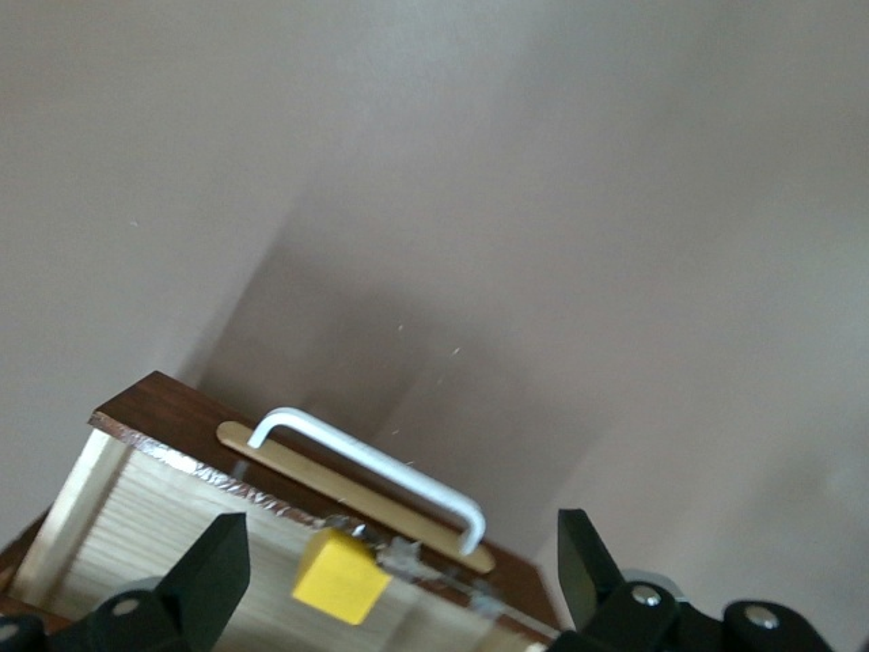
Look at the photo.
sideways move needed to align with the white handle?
Right: 2.5 centimetres.
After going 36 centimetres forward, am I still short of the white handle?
No.
